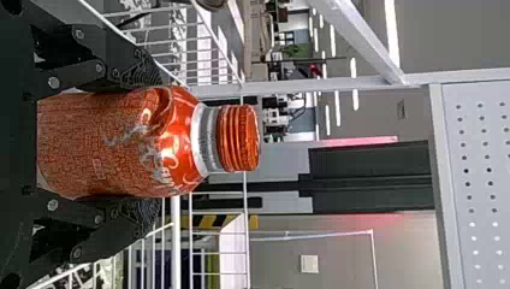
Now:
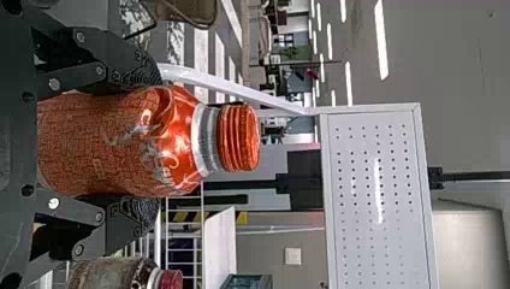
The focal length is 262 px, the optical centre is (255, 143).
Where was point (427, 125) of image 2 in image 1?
hidden
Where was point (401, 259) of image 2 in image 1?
out of view
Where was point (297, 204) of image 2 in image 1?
[321, 207]
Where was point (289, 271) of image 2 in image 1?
[305, 280]
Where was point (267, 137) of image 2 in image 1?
[269, 136]
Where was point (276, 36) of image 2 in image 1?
[276, 34]
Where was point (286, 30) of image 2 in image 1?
[287, 28]
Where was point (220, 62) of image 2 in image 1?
[223, 57]
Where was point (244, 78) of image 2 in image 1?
[247, 75]
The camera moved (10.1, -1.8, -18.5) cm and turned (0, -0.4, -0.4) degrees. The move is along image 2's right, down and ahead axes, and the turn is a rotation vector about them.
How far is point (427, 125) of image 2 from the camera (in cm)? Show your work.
Match in image 1: hidden, so can't triangulate
Estimated depth ≈ 279.9 cm
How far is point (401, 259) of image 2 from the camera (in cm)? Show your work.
Match in image 1: out of view, so can't triangulate
Estimated depth ≈ 47.3 cm
